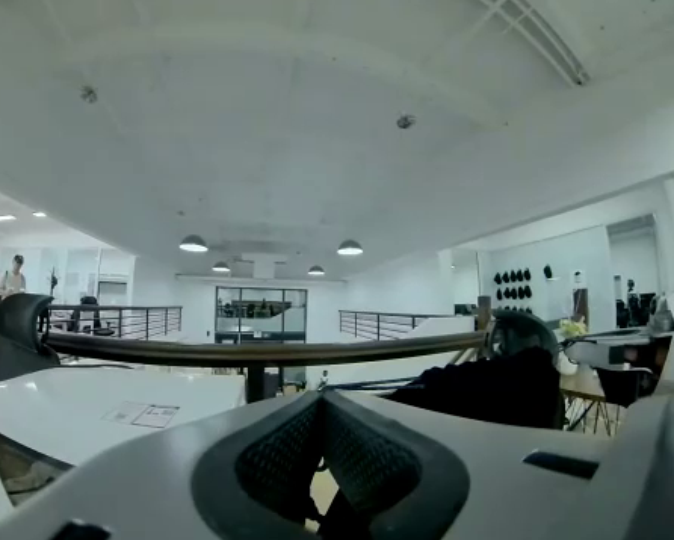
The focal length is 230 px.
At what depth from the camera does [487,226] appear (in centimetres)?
290.7

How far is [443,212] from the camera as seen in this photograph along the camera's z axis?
354.5 cm

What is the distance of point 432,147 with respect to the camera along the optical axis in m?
3.035

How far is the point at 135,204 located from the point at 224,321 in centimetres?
421.4

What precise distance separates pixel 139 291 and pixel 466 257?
23.323 ft

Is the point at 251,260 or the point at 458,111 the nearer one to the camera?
the point at 458,111

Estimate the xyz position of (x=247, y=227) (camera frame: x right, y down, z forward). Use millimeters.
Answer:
(-2014, -974, 4863)

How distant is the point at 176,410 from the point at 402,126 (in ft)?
8.517

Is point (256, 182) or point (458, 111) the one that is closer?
point (458, 111)

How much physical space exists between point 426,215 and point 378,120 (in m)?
1.885

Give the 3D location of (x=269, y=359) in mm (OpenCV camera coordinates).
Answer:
(-223, 301, 710)

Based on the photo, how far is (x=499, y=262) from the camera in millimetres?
4202

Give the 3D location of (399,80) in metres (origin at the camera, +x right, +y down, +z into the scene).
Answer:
(0.713, -2.053, 2.068)

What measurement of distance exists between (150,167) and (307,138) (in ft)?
7.724

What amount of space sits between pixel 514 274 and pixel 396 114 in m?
3.670

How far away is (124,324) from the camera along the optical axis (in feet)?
11.291

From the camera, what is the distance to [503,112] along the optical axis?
2.318 metres

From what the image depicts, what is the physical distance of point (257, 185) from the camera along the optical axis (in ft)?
11.801

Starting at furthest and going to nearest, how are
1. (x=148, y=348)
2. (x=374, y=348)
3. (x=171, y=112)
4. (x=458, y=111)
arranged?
(x=458, y=111), (x=171, y=112), (x=374, y=348), (x=148, y=348)

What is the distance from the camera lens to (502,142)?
8.318 feet

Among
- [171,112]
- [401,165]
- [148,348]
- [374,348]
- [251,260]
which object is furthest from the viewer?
[251,260]

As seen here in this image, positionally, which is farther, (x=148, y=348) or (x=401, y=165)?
(x=401, y=165)

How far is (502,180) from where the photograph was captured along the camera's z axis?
8.493ft
